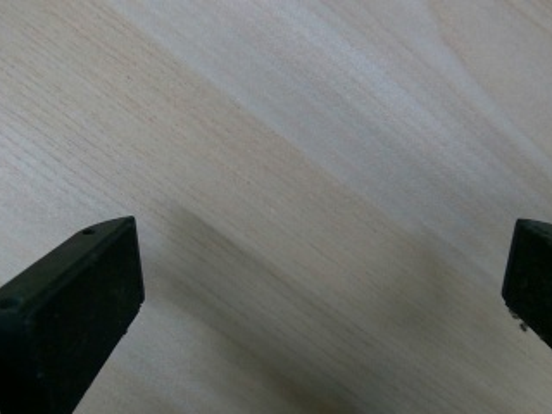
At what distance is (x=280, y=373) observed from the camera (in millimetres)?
109

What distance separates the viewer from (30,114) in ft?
0.349

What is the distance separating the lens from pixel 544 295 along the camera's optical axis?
0.076m

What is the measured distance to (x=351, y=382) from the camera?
110mm

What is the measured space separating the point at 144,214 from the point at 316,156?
0.171 feet

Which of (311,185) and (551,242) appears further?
(311,185)

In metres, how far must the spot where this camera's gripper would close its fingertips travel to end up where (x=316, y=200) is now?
0.009

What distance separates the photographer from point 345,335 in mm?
109

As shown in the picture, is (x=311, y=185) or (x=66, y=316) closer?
(x=66, y=316)

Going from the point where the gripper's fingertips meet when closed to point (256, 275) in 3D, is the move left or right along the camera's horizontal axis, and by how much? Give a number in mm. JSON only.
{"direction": "left", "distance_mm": 18}

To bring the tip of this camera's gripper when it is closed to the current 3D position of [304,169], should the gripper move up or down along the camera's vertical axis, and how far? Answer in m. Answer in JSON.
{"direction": "up", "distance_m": 0.017}

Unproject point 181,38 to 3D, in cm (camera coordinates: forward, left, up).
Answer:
(10.7, 2.7, 4.8)

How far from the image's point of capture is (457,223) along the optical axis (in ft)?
0.360

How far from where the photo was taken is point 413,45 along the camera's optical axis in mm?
109

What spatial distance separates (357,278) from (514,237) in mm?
42

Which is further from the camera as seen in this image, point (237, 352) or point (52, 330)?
point (237, 352)

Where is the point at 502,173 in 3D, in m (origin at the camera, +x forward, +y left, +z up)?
(0.110, -0.068, 0.010)

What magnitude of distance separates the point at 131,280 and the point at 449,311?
0.292 ft

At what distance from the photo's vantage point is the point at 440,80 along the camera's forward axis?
0.109 m

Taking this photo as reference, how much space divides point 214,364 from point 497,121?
110 mm

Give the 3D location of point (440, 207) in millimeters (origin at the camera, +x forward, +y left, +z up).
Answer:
(110, -49, 0)

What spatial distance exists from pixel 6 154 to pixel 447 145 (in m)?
0.126

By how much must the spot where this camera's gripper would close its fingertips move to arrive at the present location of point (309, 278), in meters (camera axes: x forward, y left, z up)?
(-0.003, 0.003, -0.014)

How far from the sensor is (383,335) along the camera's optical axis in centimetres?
11.0

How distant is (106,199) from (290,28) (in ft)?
0.236
